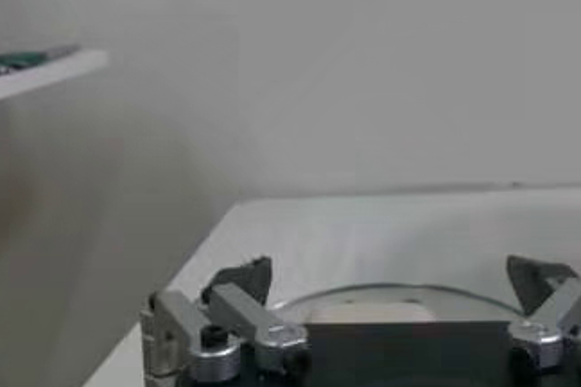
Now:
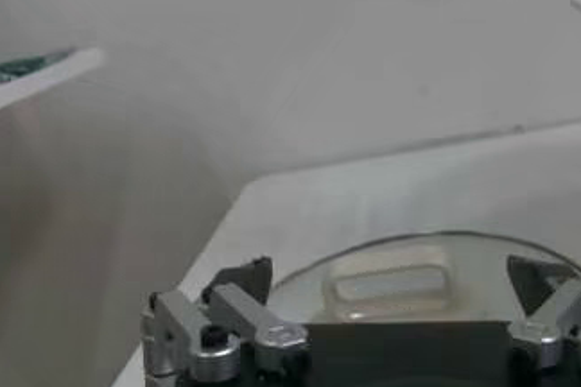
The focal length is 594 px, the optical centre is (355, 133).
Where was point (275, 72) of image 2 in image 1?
[277, 96]
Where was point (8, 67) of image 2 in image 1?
[8, 59]
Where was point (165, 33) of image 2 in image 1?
[173, 43]
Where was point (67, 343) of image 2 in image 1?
[28, 342]
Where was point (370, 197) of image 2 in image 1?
[357, 237]
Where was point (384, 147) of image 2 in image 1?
[378, 186]
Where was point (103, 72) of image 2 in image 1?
[104, 73]
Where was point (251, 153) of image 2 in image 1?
[243, 174]
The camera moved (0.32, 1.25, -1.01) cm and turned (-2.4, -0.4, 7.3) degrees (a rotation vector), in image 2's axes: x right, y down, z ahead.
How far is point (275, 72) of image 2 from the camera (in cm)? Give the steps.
Same point in image 1: (277, 96)
Lens distortion: small
Without the rotation = (277, 96) rotated by (2.4, 0.4, -7.3) degrees = (275, 81)
Parallax in y = 81 - 72 = 9 px, too small to triangulate
Depth ~ 74.8 cm
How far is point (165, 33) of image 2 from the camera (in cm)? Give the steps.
Same point in image 1: (173, 43)
Lens distortion: small
Without the rotation = (173, 43) rotated by (2.4, 0.4, -7.3) degrees = (165, 41)
Parallax in y = 41 - 33 = 8 px, too small to triangulate
Depth ~ 74.9 cm
